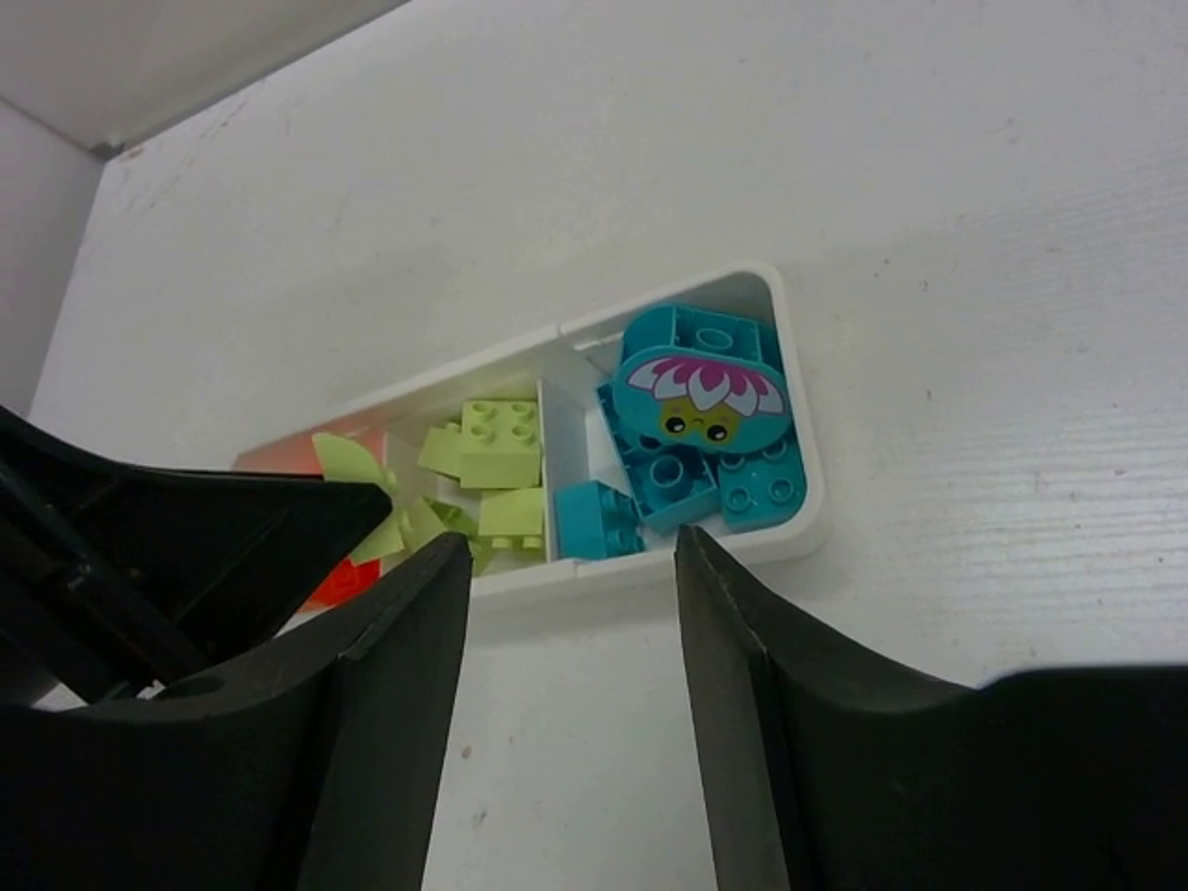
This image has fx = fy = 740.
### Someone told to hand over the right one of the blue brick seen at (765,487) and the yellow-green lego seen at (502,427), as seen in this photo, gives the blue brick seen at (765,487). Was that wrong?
no

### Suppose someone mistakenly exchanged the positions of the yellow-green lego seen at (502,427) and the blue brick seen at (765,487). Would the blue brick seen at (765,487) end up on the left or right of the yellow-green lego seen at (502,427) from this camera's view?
left

